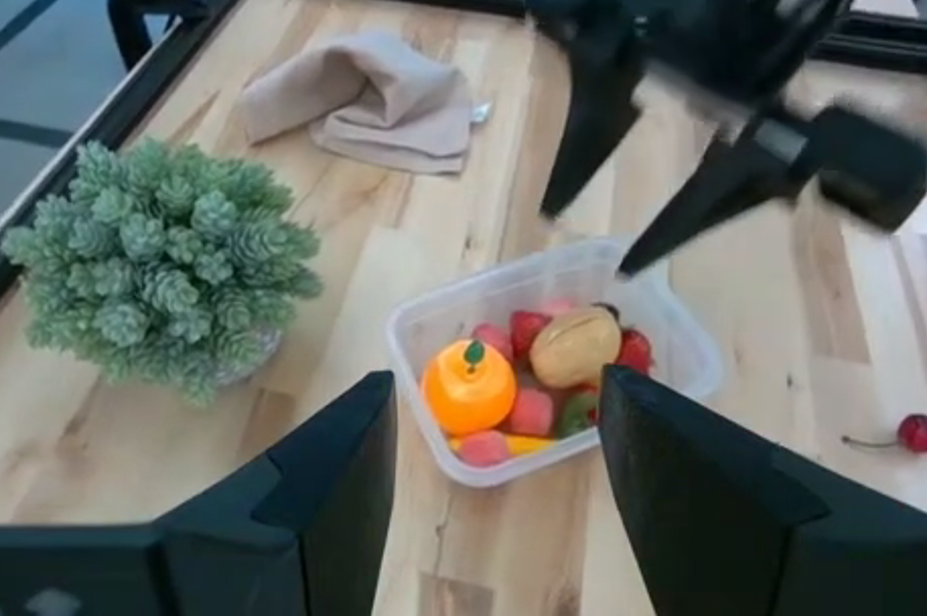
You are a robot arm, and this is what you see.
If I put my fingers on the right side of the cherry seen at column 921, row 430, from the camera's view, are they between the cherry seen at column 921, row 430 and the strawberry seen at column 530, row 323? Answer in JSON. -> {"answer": "no"}
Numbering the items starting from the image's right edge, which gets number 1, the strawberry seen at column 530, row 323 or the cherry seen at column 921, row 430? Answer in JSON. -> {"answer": "the cherry"}
